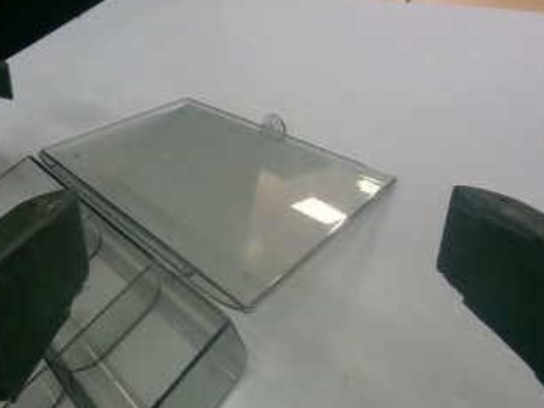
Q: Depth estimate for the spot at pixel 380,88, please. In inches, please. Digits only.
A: 10.9
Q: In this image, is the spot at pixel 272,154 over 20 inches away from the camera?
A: no
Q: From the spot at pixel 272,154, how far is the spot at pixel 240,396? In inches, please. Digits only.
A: 5.8
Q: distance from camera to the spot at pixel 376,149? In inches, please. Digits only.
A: 9.4
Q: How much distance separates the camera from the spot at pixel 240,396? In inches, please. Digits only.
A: 6.3
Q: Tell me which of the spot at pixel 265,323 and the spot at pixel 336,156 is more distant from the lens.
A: spot at pixel 336,156
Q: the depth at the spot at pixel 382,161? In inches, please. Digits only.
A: 9.1
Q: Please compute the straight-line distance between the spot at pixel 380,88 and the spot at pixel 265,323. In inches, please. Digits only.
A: 7.4
